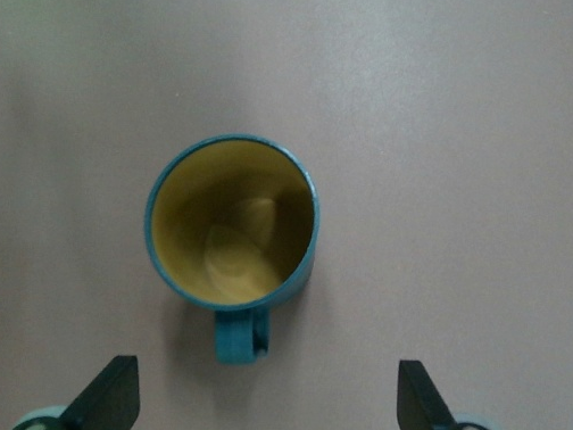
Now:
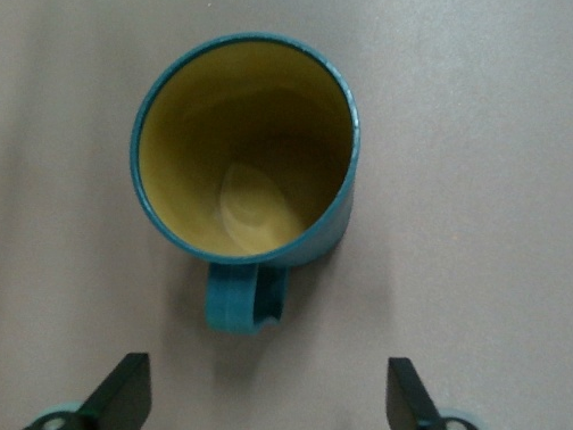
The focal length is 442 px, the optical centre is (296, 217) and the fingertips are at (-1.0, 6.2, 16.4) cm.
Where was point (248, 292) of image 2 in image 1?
[248, 330]
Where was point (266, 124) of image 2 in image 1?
[238, 192]
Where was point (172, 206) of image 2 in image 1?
[176, 269]
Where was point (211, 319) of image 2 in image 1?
[220, 355]
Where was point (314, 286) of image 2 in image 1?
[291, 320]
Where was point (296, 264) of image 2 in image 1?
[275, 305]
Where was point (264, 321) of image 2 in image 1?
[259, 352]
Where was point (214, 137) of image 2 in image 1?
[198, 207]
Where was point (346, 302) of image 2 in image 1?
[319, 332]
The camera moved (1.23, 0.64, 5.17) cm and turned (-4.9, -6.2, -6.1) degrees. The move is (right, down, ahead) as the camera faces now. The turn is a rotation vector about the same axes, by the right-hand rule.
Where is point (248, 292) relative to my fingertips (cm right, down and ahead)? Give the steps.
Same point in image 1: (248, 330)
Lens distortion: small
With the camera's turn undone = (248, 330) rotated by (4.9, 6.2, 6.1) degrees = (287, 287)
Disparity in x = 287 - 248 = 39 px
Pixels from centre = 287 - 296 = -9 px
Depth = (focal length · move right - pixels from centre · move ahead) / disparity = (442 · 1.23 - (-9) · 5.17) / 39 = (543.66 - (-46.53)) / 39 = 590.19 / 39 = 15.1 cm
Right of the camera = (x - centre x) · depth / focal length = (248 - 296) · 15.1 / 442 = -1.6 cm
Down from the camera = (y - centre y) · depth / focal length = (292 - 217) · 15.1 / 442 = 2.6 cm
From the fingertips = (right, down, depth) - fingertips = (-1.6, 2.6, 15.1) - (-1.0, 6.2, 16.4) = (-0.6, -3.6, -1.3) cm
Between the fingers? no
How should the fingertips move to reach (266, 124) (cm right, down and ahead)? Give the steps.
Same point in image 1: (238, 192)
Lens distortion: small
With the camera's turn undone = (238, 192) rotated by (4.9, 6.2, 6.1) degrees = (291, 151)
Disparity in y = 151 - 124 = 27 px
Pixels from centre = 151 - 217 = -66 px
Depth = (focal length · move down - pixels from centre · move ahead) / disparity = (442 · 0.64 - (-66) · 5.17) / 27 = (282.88 - (-341.22)) / 27 = 624.1 / 27 = 23.1 cm
Right of the camera = (x - centre x) · depth / focal length = (266 - 296) · 23.1 / 442 = -1.6 cm
Down from the camera = (y - centre y) · depth / focal length = (124 - 217) · 23.1 / 442 = -4.9 cm
From the fingertips = (right, down, depth) - fingertips = (-1.6, -4.9, 23.1) - (-1.0, 6.2, 16.4) = (-0.6, -11.1, 6.7) cm
Between the fingers? no
